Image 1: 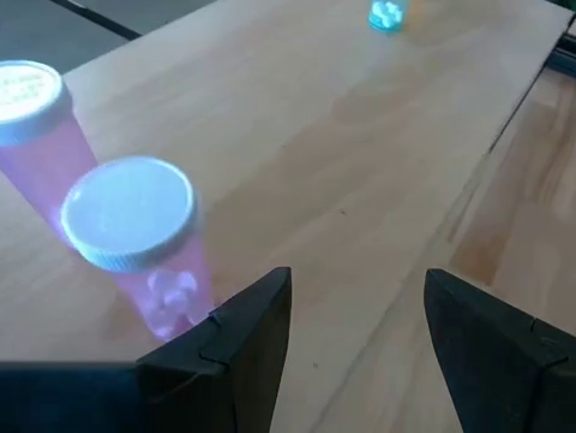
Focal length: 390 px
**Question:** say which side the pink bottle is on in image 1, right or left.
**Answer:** left

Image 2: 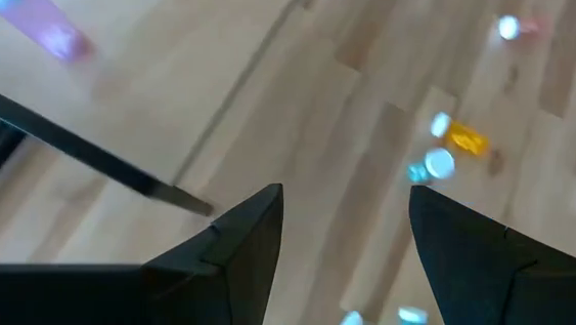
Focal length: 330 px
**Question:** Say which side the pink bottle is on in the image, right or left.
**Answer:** left

